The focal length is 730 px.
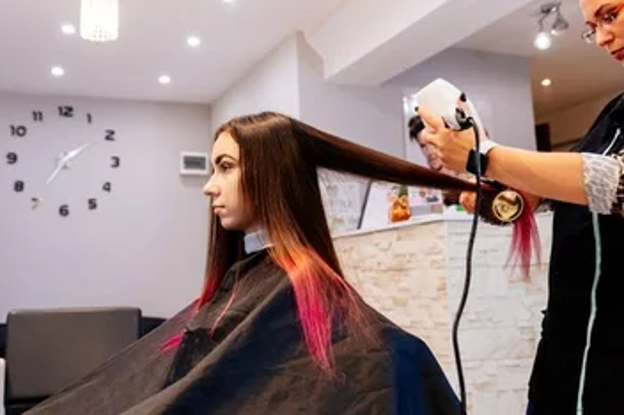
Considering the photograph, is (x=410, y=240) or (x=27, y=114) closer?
(x=410, y=240)

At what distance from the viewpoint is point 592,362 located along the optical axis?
3.58 ft

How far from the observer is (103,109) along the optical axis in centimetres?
655

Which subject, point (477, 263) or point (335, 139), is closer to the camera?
point (335, 139)

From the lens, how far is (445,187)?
1.38 meters

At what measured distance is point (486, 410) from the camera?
2789 millimetres

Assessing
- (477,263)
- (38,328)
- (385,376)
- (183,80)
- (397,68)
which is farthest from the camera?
(183,80)

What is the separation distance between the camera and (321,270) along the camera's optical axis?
4.08ft

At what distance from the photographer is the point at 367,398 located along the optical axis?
3.43 ft

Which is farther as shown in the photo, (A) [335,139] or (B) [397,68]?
(B) [397,68]

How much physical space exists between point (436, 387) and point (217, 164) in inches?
22.9

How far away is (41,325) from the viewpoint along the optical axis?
136 inches

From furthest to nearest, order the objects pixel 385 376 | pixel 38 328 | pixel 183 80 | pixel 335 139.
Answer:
pixel 183 80
pixel 38 328
pixel 335 139
pixel 385 376

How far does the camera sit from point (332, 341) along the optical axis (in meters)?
1.13

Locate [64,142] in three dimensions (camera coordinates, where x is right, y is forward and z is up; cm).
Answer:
(-221, 640, 58)

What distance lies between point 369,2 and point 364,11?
7 centimetres

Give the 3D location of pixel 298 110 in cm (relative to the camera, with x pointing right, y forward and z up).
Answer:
(-9, 479, 64)

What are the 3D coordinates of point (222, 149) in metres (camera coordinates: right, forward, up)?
(-0.17, 1.38, 0.11)

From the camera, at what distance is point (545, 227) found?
9.83ft

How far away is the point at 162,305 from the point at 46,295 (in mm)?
1019

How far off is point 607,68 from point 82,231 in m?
4.57

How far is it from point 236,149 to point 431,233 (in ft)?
5.42

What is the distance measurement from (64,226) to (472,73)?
3.69 metres
